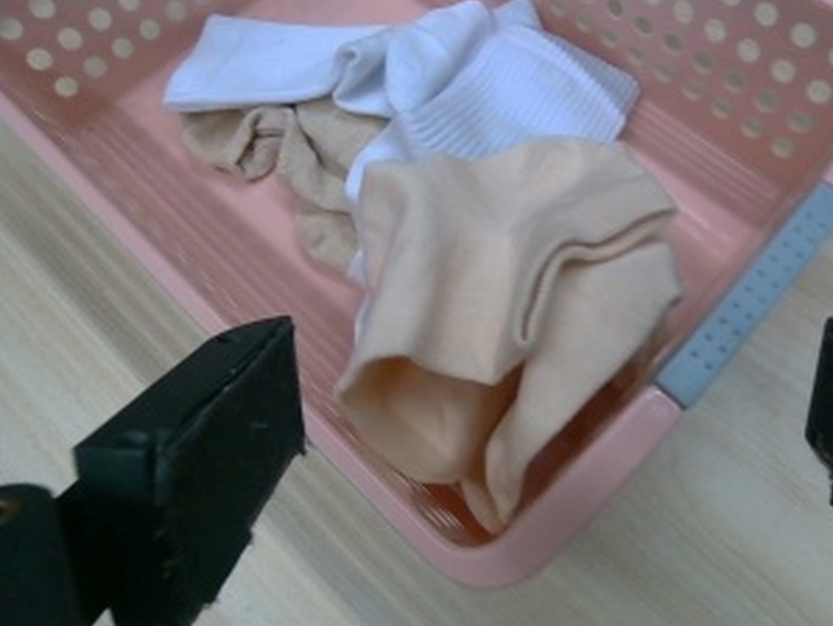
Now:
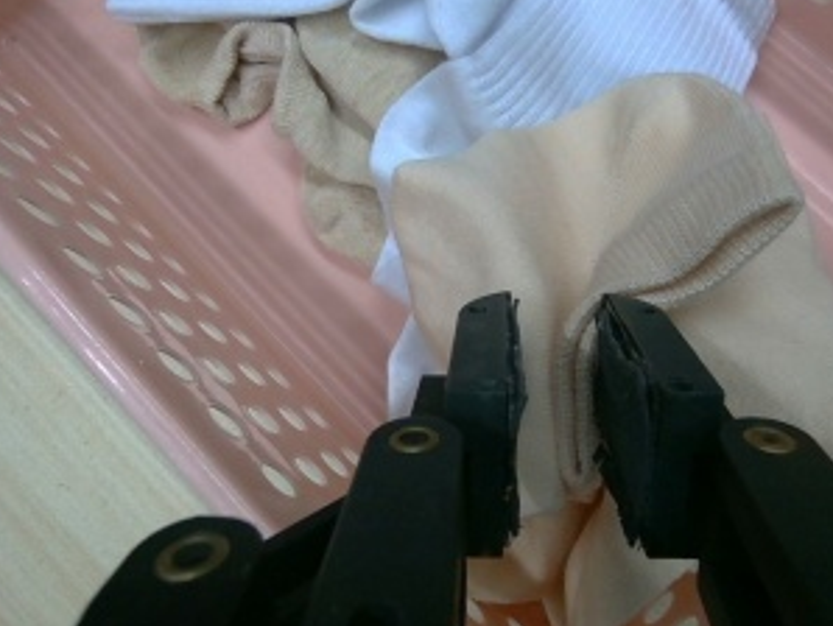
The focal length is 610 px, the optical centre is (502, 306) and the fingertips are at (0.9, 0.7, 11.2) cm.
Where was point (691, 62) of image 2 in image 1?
[573, 122]
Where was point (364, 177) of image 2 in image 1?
[342, 205]
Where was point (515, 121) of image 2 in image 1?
[445, 151]
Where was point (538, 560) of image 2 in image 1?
[447, 439]
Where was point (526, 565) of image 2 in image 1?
[433, 441]
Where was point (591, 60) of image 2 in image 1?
[502, 118]
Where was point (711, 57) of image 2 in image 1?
[588, 118]
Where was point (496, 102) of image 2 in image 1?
[430, 140]
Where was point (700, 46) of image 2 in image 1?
[580, 111]
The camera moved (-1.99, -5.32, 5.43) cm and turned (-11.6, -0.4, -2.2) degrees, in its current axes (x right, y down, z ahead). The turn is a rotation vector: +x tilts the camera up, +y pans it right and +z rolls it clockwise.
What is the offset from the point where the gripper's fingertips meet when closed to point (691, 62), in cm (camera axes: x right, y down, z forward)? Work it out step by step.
In image 1: (573, 122)
Lens distortion: small
Without the rotation = (573, 122) rotated by (11.6, 0.4, 2.2) degrees = (594, -20)
Shift in x = 594 − 691 = -97 px
Pixels from centre = 594 − 502 = 92 px
Depth = (focal length × move right − pixels from centre × move ahead) / shift = (610 × (-1.99) − 92 × 5.43) / (-97) = (-1213.9 − 499.56) / (-97) = -1713.46 / (-97) = 17.7 cm
Right of the camera = (x − centre x) × depth / focal length = (691 − 502) × 17.7 / 610 = 5.5 cm
Down from the camera = (y − centre y) × depth / focal length = (62 − 306) × 17.7 / 610 = -7.1 cm
Offset = (right, down, depth) − fingertips = (5.5, -7.1, 17.7) − (0.9, 0.7, 11.2) = (4.6, -7.8, 6.5) cm
Is that point where the fingertips would close? no
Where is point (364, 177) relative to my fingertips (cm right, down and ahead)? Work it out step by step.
In image 1: (342, 205)
Lens distortion: small
Without the rotation = (342, 205) rotated by (11.6, 0.4, 2.2) degrees = (344, 66)
Shift in y = 66 − 177 = -111 px
Pixels from centre = 66 − 306 = -240 px
Depth = (focal length × move down − pixels from centre × move ahead) / shift = (610 × (-5.32) − (-240) × 5.43) / (-111) = (-3245.2 − (-1303.2)) / (-111) = -1942 / (-111) = 17.5 cm
Right of the camera = (x − centre x) × depth / focal length = (364 − 502) × 17.5 / 610 = -4.0 cm
Down from the camera = (y − centre y) × depth / focal length = (177 − 306) × 17.5 / 610 = -3.7 cm
Offset = (right, down, depth) − fingertips = (-4.0, -3.7, 17.5) − (0.9, 0.7, 11.2) = (-4.9, -4.4, 6.3) cm
Is that point where the fingertips would close? no
